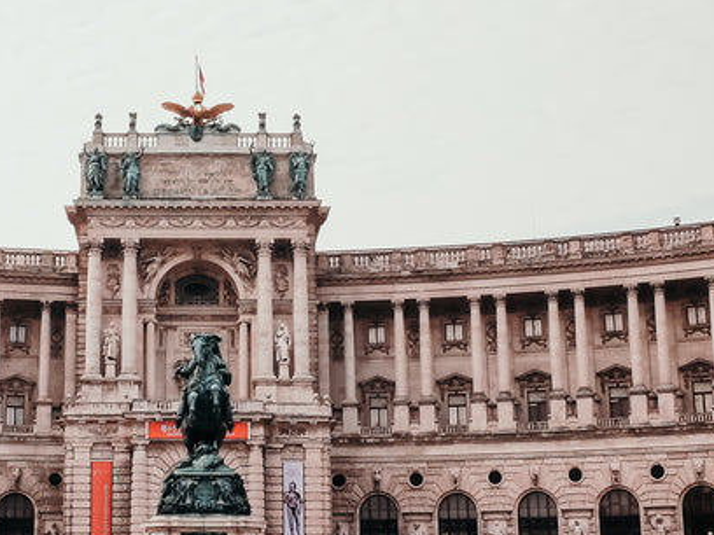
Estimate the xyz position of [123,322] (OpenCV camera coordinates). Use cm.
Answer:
(-1207, 288, 7714)

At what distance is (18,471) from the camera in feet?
257

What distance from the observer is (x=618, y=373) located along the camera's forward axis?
3142 inches

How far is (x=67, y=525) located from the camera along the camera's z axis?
7650 cm

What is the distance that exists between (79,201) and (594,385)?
1113 inches

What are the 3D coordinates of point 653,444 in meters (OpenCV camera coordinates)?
(14.46, 8.69, 76.78)

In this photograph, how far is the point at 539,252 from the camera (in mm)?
81127

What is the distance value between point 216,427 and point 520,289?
117ft

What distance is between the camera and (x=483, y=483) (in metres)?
79.1

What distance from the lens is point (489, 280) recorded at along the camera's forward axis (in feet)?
266

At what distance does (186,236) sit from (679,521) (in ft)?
92.7

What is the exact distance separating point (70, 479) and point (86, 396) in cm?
429

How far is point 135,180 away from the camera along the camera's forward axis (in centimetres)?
7880

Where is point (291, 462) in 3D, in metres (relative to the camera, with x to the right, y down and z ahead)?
(-3.32, 9.70, 75.49)

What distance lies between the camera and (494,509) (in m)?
78.6

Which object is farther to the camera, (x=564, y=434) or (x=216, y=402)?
(x=564, y=434)

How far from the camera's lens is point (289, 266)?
79.5 m

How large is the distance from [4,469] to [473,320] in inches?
1026

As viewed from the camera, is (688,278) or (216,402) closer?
(216,402)

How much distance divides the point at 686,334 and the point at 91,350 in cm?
3027
